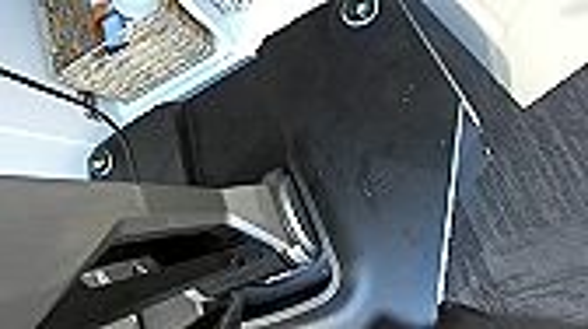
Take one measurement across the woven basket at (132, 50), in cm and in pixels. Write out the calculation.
True span ≈ 36.4 cm
Edge pixels: (50, 50), (211, 50)
Span in the image = 211 - 50 = 161 px
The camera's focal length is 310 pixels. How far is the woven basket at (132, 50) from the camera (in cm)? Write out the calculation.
Distance from the camera = focal length × true span / span in the image = 310 × 36.4 / 161 = 70.1 cm
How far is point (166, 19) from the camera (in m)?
0.612
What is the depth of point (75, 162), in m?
0.674
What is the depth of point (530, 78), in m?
0.489
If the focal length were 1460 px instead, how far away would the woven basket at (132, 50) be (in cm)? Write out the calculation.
Distance from the camera = focal length × true span / span in the image = 1460 × 36.4 / 161 = 330.1 cm
